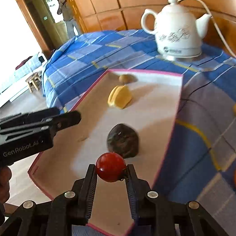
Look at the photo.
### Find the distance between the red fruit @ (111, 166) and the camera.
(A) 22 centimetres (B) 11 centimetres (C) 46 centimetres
(B) 11 centimetres

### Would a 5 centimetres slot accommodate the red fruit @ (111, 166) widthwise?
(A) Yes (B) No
(A) Yes

